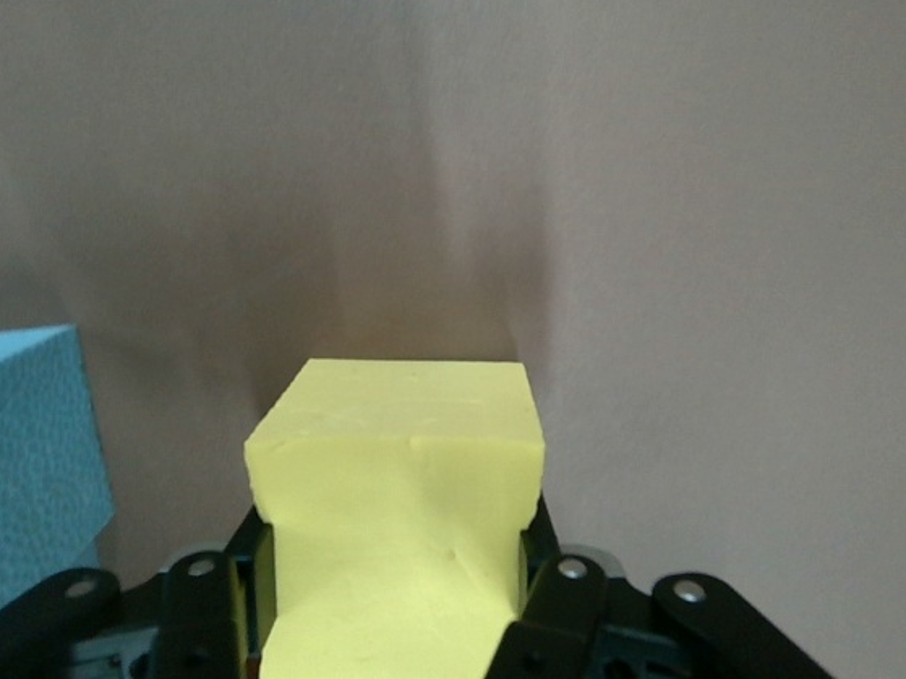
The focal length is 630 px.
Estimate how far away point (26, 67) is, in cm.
16.3
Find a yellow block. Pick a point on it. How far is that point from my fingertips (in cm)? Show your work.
Where the fingertips would meet: pixel (403, 534), depth ≈ 16.4 cm
Yellow block: pixel (396, 469), depth ≈ 13.0 cm
Ahead = object depth - fingertip depth = 13.0 - 16.4 = -3.4 cm
Right of the fingertips ≈ 0.1 cm
Down from the fingertips ≈ -2.7 cm
Total distance = √(ahead² + right² + down²) = √((-3.4)² + 0.1² + (-2.7)²) = 4.3 cm
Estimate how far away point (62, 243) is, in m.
0.172
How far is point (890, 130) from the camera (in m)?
0.178
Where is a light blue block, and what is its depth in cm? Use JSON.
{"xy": [13, 488], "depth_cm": 14.5}
